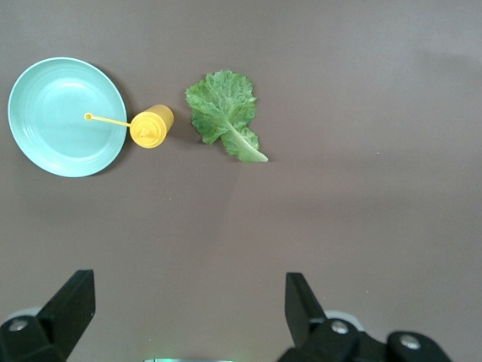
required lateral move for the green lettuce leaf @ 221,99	Right.
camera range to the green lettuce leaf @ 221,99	0.54 m.
